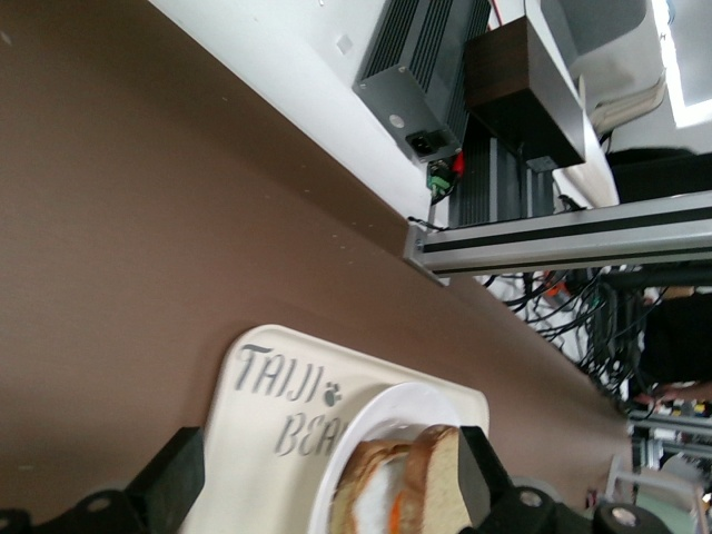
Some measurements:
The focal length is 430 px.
Which is further off, pixel (431, 349) or the tray near (263, 439)?
=> pixel (431, 349)
Which is further off, pixel (356, 297) or pixel (195, 299)?
=> pixel (356, 297)
Which is further off, pixel (367, 407) or pixel (462, 56)?
=> pixel (462, 56)
Which is further off, pixel (269, 155) or pixel (412, 21)?
=> pixel (412, 21)
Give the depth of the plate near (383, 416) relative to the camera. Measure in cm. Digits only.
=> 37.7
